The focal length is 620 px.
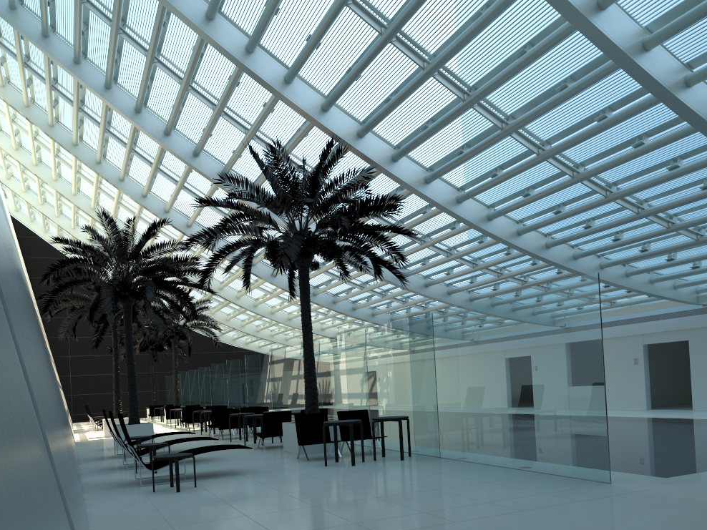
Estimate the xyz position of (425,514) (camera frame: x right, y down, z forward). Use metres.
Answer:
(0.75, 2.59, 6.19)

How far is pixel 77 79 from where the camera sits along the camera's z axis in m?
18.6

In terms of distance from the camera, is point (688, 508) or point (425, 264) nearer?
point (688, 508)

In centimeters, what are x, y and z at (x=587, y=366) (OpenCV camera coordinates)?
(301, 129, 790)

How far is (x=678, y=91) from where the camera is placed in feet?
32.8

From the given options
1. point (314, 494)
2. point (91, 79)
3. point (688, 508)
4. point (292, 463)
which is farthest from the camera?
point (91, 79)

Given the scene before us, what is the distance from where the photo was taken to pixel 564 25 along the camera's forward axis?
10137mm

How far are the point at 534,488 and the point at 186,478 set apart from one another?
5696 mm

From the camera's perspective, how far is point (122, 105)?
18.8 m

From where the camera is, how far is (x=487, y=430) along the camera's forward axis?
9675mm

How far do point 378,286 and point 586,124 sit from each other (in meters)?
12.0

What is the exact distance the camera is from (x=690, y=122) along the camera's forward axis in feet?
33.9

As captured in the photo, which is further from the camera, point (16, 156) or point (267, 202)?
point (16, 156)

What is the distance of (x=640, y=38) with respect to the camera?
9.82m

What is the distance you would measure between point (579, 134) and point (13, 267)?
31.7 ft

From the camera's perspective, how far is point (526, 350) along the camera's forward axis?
29.5 feet

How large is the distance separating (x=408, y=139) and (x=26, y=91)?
14.8m

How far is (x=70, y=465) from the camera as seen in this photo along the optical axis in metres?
6.98

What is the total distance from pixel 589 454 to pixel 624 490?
0.84 m

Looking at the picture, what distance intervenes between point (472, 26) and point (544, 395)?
239 inches

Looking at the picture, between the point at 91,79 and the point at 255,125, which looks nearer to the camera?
the point at 255,125

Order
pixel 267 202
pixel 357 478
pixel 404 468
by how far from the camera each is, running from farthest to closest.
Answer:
pixel 267 202, pixel 404 468, pixel 357 478

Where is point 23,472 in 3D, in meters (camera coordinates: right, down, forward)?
(-1.15, 0.72, 2.09)
